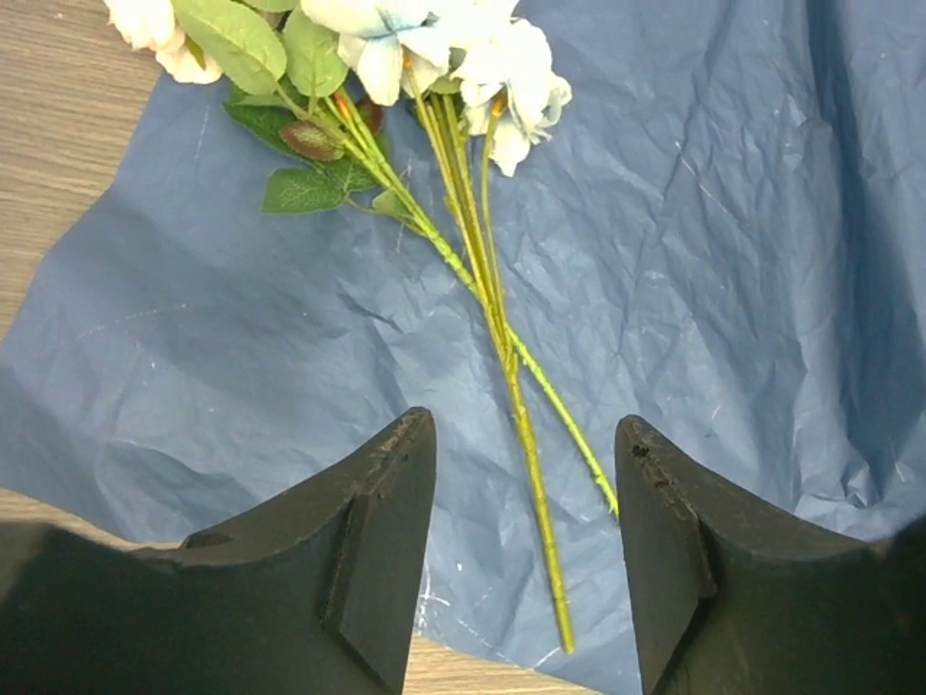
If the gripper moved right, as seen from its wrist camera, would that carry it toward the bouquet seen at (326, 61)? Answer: no
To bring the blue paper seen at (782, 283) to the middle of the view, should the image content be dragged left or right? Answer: left
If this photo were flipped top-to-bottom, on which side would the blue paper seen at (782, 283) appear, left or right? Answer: right
